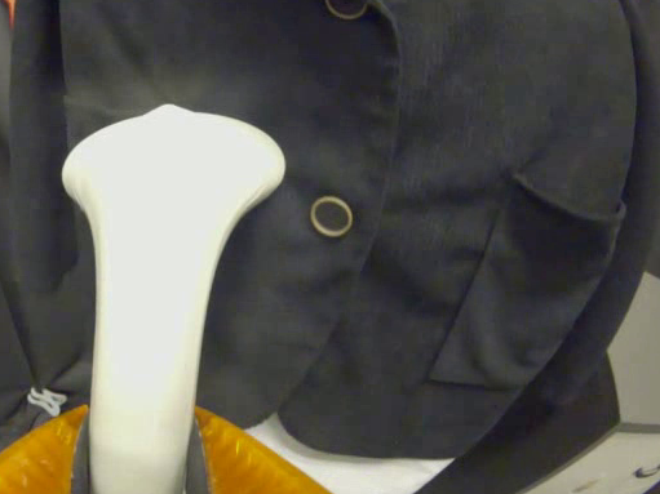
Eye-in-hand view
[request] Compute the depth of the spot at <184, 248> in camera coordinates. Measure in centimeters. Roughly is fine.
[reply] 13 cm, roughly.
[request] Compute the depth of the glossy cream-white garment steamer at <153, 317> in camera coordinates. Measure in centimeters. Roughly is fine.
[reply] 11 cm, roughly.
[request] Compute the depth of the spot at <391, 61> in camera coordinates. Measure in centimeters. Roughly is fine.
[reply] 18 cm, roughly.
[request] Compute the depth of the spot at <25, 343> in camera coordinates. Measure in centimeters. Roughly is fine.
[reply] 90 cm, roughly.
